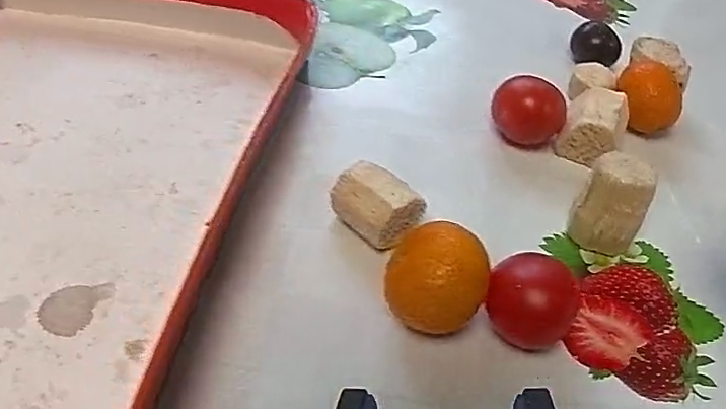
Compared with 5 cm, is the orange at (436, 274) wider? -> no
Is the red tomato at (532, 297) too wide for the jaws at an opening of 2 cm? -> yes
